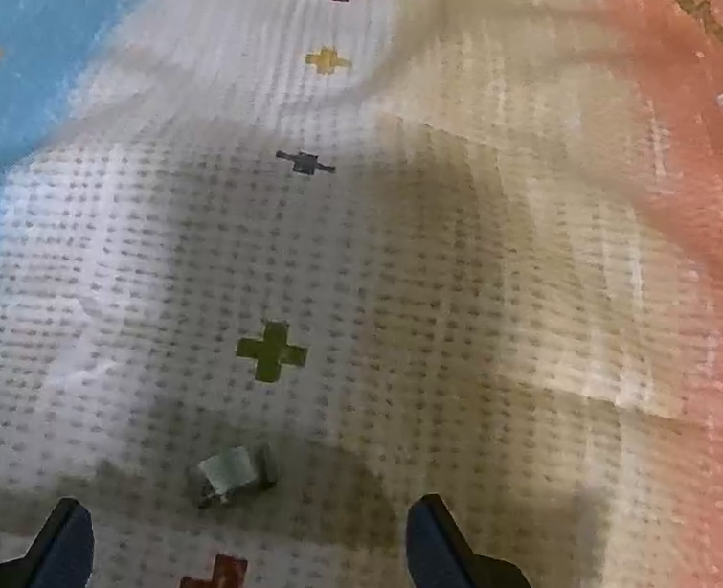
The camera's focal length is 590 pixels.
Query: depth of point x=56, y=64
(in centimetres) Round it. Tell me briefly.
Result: The distance from the camera to point x=56, y=64 is 19 cm.
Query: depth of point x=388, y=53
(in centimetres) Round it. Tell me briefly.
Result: The distance from the camera to point x=388, y=53 is 20 cm.
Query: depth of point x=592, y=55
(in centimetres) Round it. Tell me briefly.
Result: The distance from the camera to point x=592, y=55 is 21 cm.
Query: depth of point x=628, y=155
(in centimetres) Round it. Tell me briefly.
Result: The distance from the camera to point x=628, y=155 is 18 cm.
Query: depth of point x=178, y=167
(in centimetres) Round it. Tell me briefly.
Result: The distance from the camera to point x=178, y=167 is 16 cm.
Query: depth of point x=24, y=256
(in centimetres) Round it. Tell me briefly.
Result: The distance from the camera to point x=24, y=256 is 14 cm.
